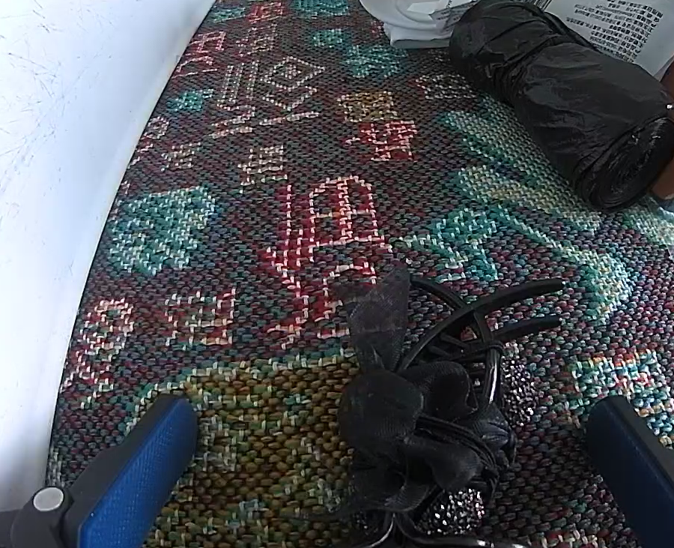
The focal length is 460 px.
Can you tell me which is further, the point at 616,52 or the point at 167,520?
the point at 616,52

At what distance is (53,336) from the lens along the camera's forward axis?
0.419 feet

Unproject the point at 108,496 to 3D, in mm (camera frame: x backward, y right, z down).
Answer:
(-72, -44, 41)

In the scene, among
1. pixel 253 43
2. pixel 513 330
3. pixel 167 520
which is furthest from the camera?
pixel 253 43

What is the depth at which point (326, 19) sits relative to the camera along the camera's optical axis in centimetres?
25.6

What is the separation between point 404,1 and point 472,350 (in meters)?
0.177

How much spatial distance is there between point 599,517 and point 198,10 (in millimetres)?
337

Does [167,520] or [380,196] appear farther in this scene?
[380,196]

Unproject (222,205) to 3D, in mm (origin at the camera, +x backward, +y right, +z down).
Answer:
(-167, -43, -25)

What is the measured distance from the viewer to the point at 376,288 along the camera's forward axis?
0.138 metres

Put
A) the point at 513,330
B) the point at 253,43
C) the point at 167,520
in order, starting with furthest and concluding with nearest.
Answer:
the point at 253,43 → the point at 513,330 → the point at 167,520

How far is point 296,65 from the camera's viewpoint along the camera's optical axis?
8.77 inches

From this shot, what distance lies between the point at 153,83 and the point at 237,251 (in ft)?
0.402

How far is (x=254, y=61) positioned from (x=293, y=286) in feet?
0.494

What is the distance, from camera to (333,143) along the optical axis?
0.594 feet

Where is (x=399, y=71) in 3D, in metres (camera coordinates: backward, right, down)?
(-0.212, 0.029, -0.100)

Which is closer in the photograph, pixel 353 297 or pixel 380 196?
pixel 353 297

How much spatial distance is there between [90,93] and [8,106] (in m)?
0.053

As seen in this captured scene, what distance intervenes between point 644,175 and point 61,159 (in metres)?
0.207

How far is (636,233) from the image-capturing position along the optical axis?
0.144m

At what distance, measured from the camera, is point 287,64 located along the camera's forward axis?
0.224 metres

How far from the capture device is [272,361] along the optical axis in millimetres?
129

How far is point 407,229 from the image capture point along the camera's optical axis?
153mm
